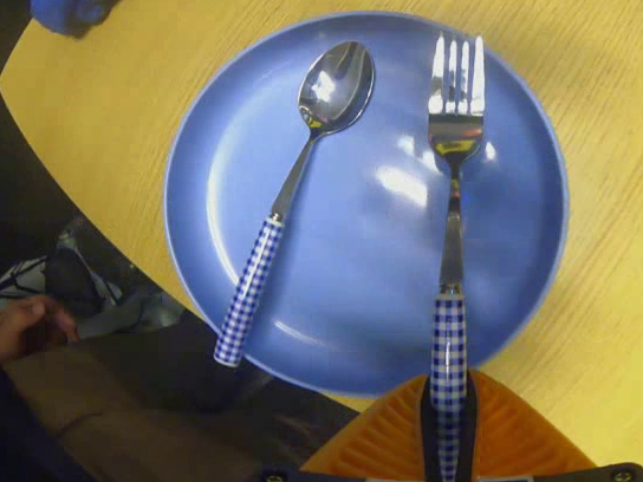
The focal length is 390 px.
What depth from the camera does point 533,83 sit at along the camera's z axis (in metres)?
0.159

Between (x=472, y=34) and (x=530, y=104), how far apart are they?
62 millimetres

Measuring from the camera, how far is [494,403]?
0.104m

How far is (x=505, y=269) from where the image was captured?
0.167 meters

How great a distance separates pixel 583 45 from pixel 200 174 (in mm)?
223

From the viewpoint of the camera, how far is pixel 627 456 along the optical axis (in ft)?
0.576

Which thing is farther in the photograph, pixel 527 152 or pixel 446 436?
pixel 527 152

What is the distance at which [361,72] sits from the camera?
175 mm

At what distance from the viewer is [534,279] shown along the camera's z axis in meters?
0.155

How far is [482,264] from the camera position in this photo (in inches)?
6.82

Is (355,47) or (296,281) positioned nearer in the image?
(355,47)

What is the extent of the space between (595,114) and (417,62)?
9.7cm

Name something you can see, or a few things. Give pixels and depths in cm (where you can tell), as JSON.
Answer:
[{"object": "blue plate", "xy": [513, 258], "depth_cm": 16.5}, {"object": "fork", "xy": [454, 175]}, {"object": "spoon", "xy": [336, 86], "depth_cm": 17.8}]

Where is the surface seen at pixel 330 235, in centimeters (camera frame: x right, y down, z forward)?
(0.4, -0.3, 19.8)

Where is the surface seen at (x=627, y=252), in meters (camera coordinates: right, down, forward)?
(0.157, 0.009, 0.156)

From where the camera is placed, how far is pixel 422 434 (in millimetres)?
96

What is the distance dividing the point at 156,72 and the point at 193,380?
28.3 cm

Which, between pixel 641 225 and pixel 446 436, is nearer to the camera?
pixel 446 436
